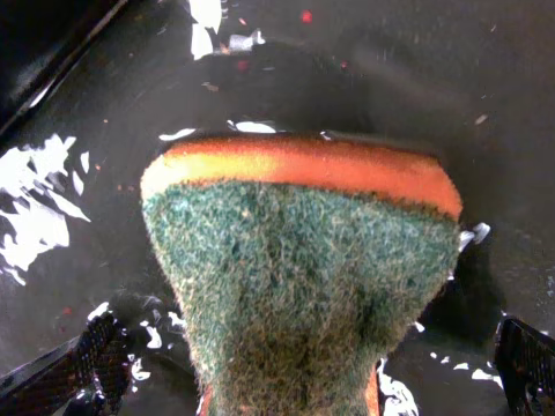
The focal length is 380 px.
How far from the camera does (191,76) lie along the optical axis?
0.262 ft

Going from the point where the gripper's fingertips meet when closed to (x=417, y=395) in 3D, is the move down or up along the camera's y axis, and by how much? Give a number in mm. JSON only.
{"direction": "down", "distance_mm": 19}

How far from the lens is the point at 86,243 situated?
0.093 m

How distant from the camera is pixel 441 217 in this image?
65mm

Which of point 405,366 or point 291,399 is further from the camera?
point 405,366

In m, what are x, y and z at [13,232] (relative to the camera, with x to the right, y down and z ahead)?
(-0.061, 0.006, 0.093)

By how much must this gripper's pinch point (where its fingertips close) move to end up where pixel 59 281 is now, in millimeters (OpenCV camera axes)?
(-61, -16, 1)

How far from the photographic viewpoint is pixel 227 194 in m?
0.066

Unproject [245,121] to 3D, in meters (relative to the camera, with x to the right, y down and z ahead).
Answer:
(-0.007, -0.019, 0.082)

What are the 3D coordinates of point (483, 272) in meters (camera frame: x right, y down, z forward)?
(0.052, 0.016, 0.089)

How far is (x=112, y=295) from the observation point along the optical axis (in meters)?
0.096

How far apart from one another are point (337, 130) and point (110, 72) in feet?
0.159

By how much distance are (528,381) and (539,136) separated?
0.055 metres

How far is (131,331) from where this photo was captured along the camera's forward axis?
99 millimetres

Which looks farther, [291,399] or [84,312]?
[84,312]

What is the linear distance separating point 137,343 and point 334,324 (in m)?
0.057

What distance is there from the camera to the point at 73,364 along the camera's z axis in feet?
0.259

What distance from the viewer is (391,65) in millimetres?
77

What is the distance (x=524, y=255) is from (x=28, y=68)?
117 mm

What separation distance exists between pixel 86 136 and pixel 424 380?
0.104 metres

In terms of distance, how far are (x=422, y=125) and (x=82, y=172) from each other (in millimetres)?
76

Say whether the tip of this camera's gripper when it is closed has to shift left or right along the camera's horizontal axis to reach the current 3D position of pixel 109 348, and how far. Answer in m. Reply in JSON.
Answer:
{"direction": "left", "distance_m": 0.047}

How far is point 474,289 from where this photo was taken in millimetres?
91

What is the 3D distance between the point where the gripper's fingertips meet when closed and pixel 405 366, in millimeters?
28

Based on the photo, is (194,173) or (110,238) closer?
(194,173)
